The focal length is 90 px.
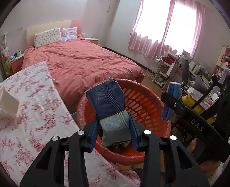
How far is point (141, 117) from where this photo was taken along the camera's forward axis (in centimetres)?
36.8

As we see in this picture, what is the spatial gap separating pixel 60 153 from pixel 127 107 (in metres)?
0.371

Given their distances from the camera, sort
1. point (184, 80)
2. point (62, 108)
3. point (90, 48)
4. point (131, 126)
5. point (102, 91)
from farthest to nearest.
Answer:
point (90, 48)
point (184, 80)
point (62, 108)
point (102, 91)
point (131, 126)

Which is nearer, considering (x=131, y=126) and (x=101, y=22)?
(x=131, y=126)

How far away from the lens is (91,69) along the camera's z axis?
2.601 feet

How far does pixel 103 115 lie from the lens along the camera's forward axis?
0.109m

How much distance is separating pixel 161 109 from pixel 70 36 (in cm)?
231.1

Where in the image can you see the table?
[36,115]

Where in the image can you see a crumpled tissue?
(8, 105)

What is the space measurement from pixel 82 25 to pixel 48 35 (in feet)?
3.499

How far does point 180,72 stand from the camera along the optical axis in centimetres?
132.2

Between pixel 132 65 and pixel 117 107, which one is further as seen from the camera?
pixel 132 65

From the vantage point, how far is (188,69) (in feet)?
2.601

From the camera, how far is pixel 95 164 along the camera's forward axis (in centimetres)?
11.7

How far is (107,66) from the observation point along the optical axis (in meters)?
0.906

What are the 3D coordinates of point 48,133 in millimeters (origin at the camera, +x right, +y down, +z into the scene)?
(-133, 79, 131)

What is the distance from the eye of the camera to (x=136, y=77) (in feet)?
3.745

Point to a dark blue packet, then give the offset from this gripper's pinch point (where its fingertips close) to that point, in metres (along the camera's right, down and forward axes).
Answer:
(106, 100), offset (-0.010, -0.026, -0.014)

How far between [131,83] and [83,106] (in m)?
0.201

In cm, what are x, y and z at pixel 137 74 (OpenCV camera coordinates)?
(29.3, -25.1, 111.0)
